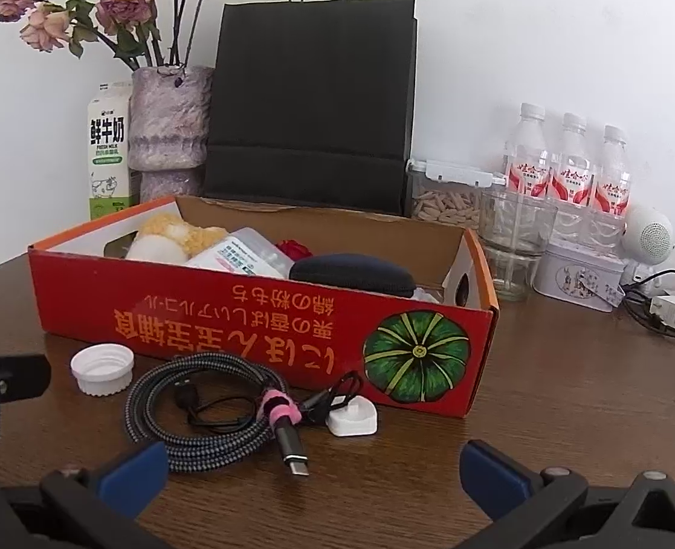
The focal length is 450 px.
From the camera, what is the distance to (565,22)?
504 millimetres

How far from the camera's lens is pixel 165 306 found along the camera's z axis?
266 mm

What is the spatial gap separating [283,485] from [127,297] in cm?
16.2

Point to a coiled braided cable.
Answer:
[206, 407]

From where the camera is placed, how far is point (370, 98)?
0.493 metres

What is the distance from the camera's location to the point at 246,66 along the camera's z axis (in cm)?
52.1

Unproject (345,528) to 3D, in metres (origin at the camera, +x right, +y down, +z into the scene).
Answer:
(0.005, 0.107, 0.169)

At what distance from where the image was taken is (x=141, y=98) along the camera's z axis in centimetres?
54.1

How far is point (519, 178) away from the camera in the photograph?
20.86 inches

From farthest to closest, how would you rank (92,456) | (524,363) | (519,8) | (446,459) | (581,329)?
(519,8)
(581,329)
(524,363)
(446,459)
(92,456)

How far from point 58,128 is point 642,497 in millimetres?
946

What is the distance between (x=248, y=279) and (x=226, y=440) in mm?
90

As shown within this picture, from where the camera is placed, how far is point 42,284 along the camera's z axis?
11.29 inches

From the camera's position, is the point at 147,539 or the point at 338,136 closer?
the point at 147,539

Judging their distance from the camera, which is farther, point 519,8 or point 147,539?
point 519,8

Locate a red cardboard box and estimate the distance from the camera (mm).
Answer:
(217, 323), 263 mm

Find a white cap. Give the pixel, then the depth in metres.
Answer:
[100,369], 0.238 metres

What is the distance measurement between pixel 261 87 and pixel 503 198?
0.315 metres

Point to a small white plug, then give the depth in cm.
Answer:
[351,419], 23.2 cm

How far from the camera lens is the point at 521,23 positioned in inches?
20.55

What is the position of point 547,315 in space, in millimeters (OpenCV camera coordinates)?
(221, 37, 436)
